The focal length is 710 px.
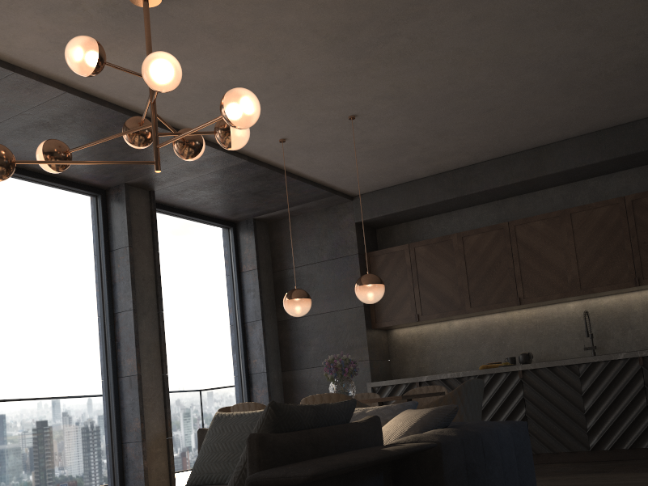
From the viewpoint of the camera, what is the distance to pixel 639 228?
6556 millimetres

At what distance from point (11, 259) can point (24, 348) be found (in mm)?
742

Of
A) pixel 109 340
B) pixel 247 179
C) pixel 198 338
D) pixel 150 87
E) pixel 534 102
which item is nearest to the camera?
pixel 150 87

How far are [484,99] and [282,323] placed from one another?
3.78 meters

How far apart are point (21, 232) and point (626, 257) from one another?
212 inches

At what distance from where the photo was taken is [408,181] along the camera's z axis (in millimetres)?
7787

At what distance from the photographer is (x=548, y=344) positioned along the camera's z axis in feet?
23.5

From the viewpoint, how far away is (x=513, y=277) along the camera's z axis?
7.13 meters

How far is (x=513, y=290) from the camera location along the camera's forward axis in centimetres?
711

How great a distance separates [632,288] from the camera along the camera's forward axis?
6562mm

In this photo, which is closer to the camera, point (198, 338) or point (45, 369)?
point (45, 369)

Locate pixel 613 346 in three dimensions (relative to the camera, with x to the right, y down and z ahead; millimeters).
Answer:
(2844, 1009, 6832)

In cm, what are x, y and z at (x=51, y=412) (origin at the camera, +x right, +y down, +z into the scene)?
(-229, 143, 599)

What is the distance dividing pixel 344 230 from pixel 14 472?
4180mm

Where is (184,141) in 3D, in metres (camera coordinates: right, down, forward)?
(-0.82, -0.58, 4.32)

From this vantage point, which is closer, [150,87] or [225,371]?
[150,87]

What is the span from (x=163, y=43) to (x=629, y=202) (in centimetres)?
442

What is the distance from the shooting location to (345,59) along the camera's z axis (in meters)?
5.00

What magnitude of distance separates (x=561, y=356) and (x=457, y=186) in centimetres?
204

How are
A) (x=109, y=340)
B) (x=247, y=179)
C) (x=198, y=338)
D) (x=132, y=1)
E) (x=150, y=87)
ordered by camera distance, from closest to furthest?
(x=150, y=87)
(x=132, y=1)
(x=109, y=340)
(x=247, y=179)
(x=198, y=338)

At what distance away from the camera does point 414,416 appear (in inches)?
126

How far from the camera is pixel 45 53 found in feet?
15.1

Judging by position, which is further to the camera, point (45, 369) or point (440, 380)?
point (440, 380)
